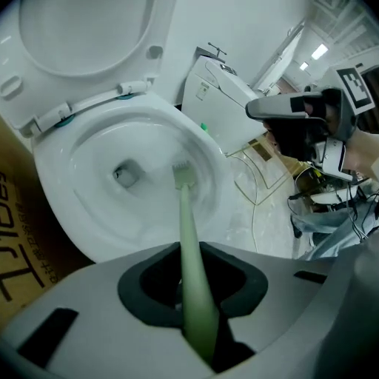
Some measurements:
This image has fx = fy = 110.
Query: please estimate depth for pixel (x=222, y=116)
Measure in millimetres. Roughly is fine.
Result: 583 mm
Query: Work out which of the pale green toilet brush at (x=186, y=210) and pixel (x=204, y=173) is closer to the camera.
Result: the pale green toilet brush at (x=186, y=210)
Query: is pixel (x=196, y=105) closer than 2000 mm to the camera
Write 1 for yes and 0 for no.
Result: 1
